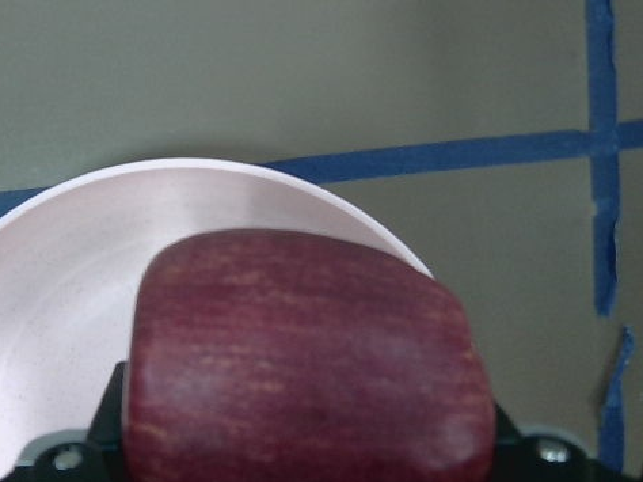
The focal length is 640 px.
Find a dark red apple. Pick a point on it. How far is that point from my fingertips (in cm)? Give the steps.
Where the fingertips would meet: at (288, 390), depth: about 15.9 cm
Dark red apple: at (308, 405), depth: about 10.9 cm
Forward = object depth - fingertip depth = 10.9 - 15.9 = -5.0 cm
Right of the fingertips: about 0.0 cm
Down from the fingertips: about -1.0 cm
Straight-line distance = sqrt(forward^2 + right^2 + down^2) = sqrt((-5.0)^2 + 0.0^2 + (-1.0)^2) = 5.1 cm
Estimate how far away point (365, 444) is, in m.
0.108
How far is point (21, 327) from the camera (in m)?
0.221
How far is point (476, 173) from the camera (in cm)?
22.1
